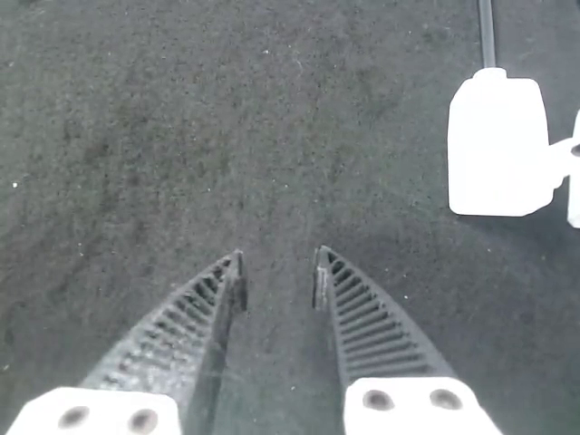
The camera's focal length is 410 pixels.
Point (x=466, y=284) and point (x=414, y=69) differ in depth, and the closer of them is point (x=466, y=284).
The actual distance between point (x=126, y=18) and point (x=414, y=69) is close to 0.134 m.
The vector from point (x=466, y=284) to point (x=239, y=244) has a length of 0.085 m.
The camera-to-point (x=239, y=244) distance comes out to 0.163 m.
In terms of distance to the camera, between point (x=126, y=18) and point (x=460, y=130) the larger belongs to point (x=126, y=18).
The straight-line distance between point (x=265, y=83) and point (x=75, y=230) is 0.101 m.
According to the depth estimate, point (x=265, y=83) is 0.178 m from the camera.
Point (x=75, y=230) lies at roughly 0.172 m from the camera.
